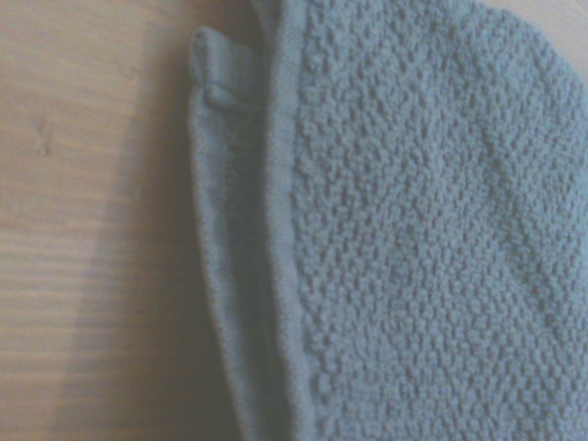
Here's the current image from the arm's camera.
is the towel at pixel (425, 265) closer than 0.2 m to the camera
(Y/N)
Y

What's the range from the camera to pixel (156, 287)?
about 12.4 cm

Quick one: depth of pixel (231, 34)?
about 14.3 cm

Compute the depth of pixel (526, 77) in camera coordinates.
about 18.1 cm

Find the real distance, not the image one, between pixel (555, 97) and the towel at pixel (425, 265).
about 7.7 cm

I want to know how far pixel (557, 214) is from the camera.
about 18.3 cm

